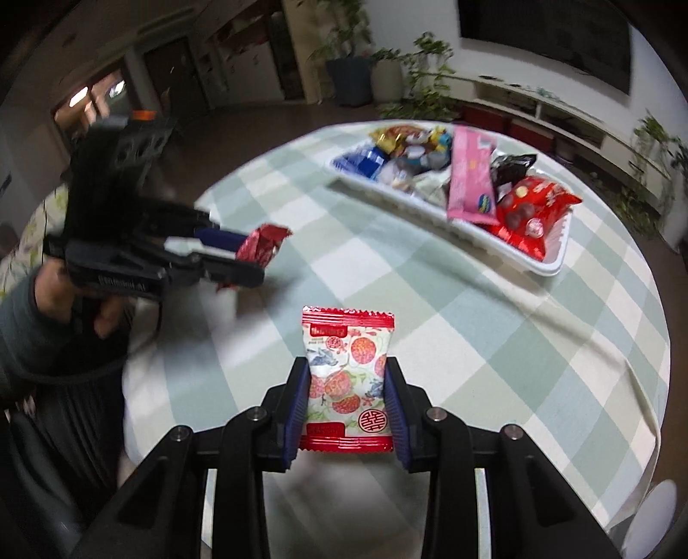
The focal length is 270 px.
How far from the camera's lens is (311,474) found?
0.135 metres

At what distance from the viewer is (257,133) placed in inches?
79.95

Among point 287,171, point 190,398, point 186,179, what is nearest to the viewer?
point 190,398

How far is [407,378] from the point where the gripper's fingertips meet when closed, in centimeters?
5.6

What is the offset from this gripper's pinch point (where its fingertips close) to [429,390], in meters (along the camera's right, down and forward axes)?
(0.054, 0.023, 0.028)

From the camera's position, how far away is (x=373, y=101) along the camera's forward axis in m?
2.005

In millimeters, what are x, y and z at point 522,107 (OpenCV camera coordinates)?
(1284, -1375, 1188)

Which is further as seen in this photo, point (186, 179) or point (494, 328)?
point (186, 179)

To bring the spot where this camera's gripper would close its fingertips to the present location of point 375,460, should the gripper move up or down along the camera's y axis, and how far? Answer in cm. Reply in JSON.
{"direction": "down", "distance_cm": 6.1}

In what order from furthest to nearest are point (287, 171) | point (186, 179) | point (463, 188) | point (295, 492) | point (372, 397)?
point (186, 179), point (287, 171), point (463, 188), point (295, 492), point (372, 397)

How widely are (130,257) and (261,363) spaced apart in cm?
11.8

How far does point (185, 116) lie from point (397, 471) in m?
5.375

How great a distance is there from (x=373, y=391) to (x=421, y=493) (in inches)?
3.28

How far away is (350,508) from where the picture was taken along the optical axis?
0.120 m

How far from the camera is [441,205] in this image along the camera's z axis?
0.223 metres

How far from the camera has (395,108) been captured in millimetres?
1761

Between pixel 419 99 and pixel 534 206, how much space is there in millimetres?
1972

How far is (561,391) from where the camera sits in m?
0.134

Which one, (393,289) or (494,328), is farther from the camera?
(393,289)

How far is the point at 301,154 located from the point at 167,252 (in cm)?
33.2

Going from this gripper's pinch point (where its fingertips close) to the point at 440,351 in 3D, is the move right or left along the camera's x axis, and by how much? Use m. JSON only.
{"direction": "right", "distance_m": 0.065}

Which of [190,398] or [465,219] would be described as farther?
[465,219]

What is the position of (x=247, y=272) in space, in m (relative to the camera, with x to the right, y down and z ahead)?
(-0.065, -0.017, 0.167)

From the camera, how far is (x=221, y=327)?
20.9cm

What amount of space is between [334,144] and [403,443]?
1.451 feet

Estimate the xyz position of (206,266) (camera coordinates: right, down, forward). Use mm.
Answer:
(-88, -20, 150)

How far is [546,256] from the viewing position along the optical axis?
0.181m
